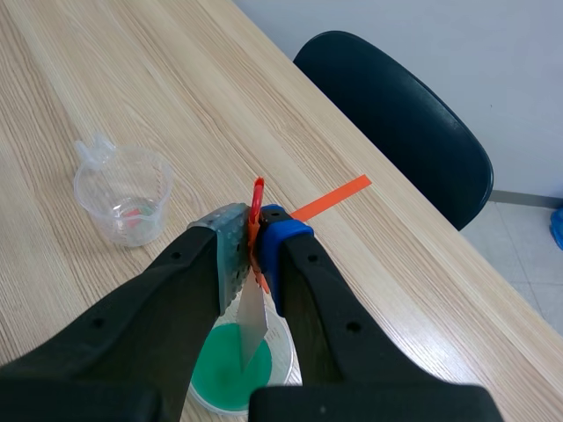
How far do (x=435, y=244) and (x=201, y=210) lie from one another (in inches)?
13.35

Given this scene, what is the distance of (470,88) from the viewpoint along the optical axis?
105.8 centimetres

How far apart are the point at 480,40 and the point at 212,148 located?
846mm

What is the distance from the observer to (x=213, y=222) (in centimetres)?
10.8

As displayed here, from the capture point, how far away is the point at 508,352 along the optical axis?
1.440 ft

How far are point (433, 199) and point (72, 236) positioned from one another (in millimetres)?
517

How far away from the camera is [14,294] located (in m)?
0.35

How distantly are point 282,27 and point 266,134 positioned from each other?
0.48 metres

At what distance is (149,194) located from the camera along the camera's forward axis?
1.427 feet

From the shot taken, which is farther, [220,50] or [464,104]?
[464,104]

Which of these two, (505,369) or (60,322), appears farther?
(505,369)

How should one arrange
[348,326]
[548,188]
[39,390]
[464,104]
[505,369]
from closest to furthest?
[39,390] → [348,326] → [505,369] → [464,104] → [548,188]

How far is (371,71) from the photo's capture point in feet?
1.99

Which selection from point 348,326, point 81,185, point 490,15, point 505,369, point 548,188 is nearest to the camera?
point 348,326

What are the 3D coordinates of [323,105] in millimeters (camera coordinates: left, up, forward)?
(-65, 185, 613)

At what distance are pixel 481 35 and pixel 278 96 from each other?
680mm

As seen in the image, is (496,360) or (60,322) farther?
(496,360)

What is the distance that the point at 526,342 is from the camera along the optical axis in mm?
453

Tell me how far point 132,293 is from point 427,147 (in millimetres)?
572

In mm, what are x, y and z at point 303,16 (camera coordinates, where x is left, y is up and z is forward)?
(-41, 482, 854)

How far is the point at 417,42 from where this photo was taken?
0.93 meters

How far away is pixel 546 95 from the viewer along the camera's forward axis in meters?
1.09

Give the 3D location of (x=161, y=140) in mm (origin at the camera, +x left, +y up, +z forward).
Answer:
(180, 99, 493)
